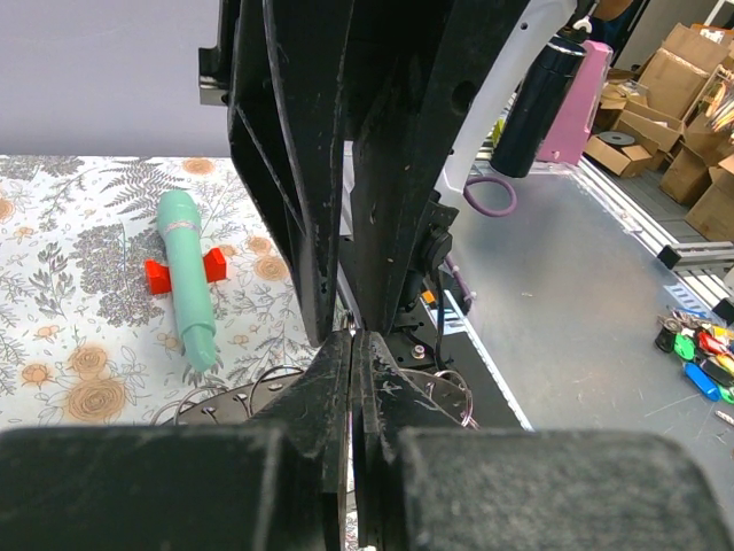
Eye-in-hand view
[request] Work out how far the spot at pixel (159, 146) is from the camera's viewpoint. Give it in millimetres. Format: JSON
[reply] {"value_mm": 678}
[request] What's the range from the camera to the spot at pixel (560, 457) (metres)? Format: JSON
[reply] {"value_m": 0.032}
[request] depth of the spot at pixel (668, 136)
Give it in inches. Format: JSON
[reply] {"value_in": 120.3}
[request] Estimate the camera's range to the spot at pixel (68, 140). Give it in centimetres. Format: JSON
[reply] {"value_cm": 63.0}
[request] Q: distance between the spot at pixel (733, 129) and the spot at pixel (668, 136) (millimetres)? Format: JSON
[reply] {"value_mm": 341}
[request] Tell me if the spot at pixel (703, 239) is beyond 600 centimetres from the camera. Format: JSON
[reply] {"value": false}
